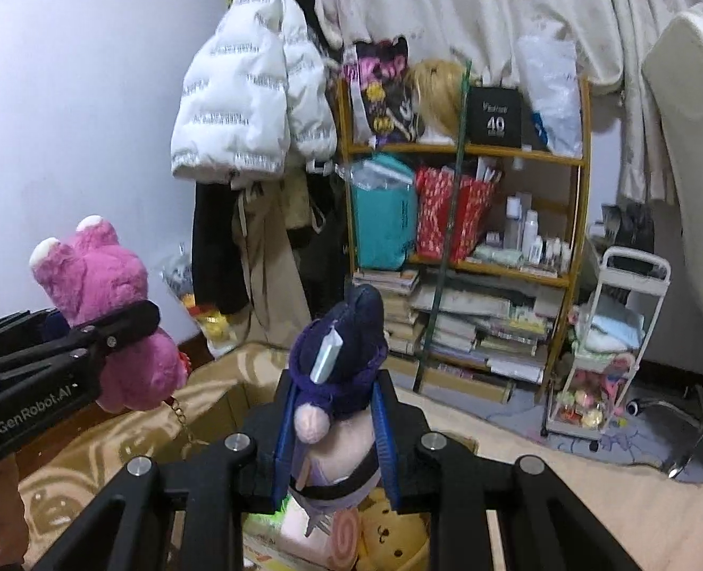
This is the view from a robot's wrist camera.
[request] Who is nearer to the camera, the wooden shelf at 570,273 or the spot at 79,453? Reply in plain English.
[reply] The nearer one is the spot at 79,453.
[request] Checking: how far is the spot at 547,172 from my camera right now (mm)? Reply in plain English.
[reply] 884 mm from the camera.
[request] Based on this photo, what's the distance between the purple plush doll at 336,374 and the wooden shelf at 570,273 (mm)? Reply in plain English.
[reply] That's roughly 886 mm.
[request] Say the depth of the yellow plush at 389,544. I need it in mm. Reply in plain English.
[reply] Maybe 206 mm.
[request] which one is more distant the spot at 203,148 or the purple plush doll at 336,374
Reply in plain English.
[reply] The spot at 203,148 is deeper.
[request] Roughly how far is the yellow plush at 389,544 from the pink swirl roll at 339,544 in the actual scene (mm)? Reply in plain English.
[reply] The distance is about 43 mm.
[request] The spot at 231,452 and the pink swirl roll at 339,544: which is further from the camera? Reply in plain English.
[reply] My answer is the pink swirl roll at 339,544.
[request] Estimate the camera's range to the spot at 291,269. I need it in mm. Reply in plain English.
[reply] 1053 mm.
